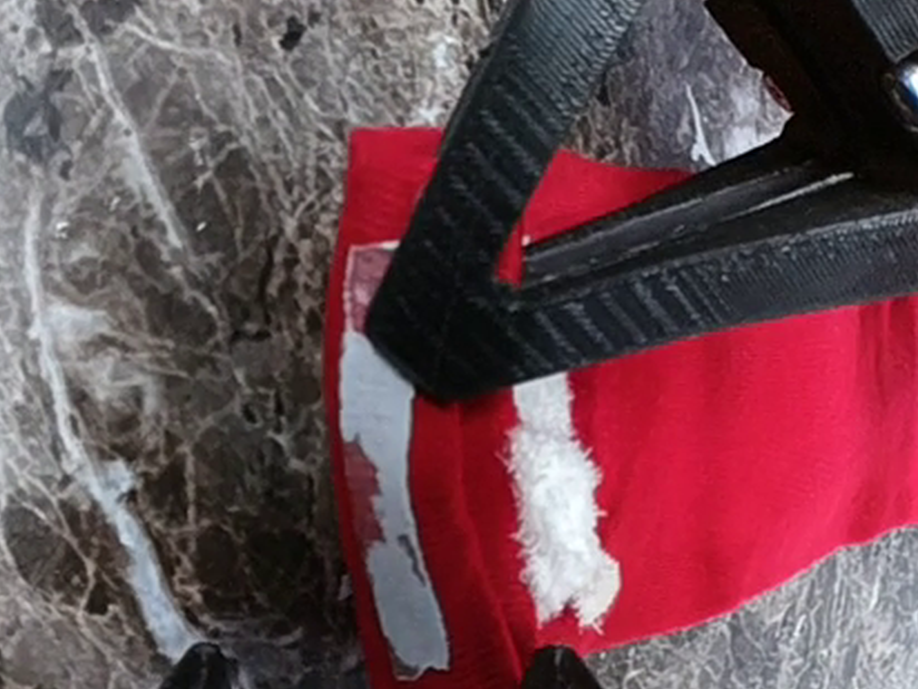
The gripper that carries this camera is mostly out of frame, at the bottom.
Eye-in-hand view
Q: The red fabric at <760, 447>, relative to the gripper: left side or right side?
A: Right
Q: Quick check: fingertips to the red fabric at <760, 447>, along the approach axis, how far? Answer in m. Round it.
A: ~0.07 meters
